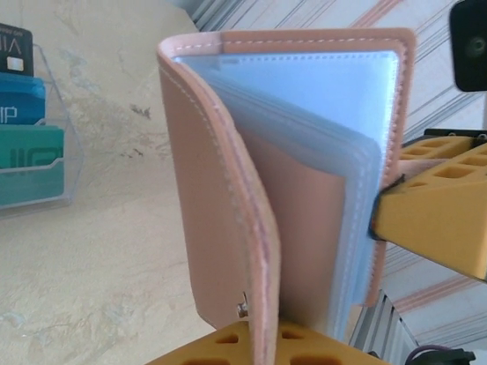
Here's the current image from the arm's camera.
Along the hand's own axes, what displacement gets it to the dark VIP card? No need to be exact.
19 cm left, 7 cm up, 21 cm forward
Would you say the leather near (247, 249) is less than 1.9 cm from the gripper's fingertips?
no
